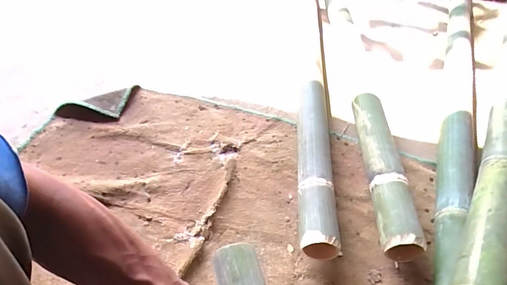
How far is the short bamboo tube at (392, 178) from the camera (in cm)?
67.5
